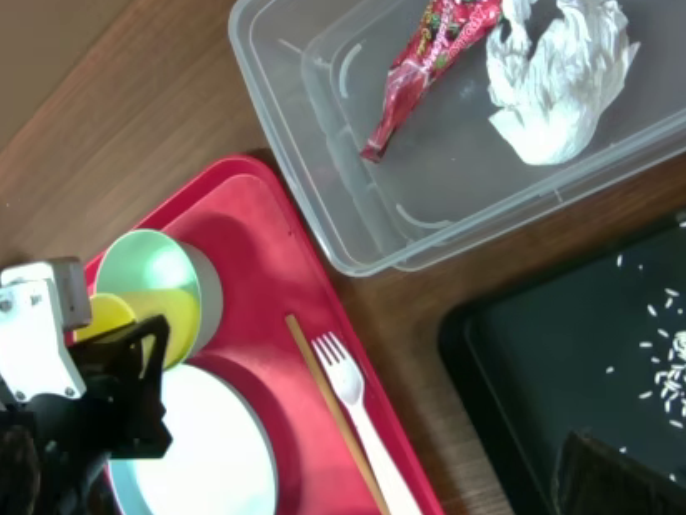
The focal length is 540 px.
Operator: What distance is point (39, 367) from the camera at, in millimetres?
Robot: 275 mm
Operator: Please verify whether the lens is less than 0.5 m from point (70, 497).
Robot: Yes
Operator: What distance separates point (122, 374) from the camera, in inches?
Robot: 11.7 in
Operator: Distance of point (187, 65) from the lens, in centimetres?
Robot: 46.5 cm
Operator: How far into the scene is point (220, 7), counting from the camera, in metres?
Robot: 0.449 m
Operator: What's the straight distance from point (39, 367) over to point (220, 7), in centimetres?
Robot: 32.8 cm
